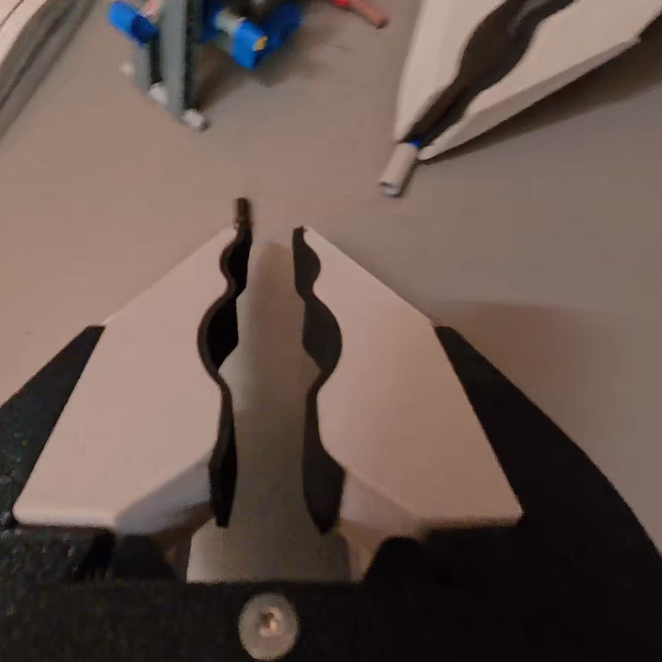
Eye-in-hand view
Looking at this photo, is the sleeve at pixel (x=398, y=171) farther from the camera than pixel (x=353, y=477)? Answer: Yes.
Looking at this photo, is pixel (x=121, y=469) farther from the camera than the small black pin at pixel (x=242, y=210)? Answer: No.
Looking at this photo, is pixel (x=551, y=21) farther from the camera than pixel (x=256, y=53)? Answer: No.
